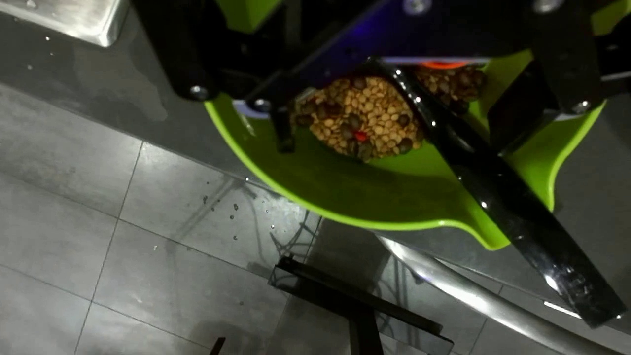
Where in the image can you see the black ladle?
(492,182)

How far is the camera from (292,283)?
3.525ft
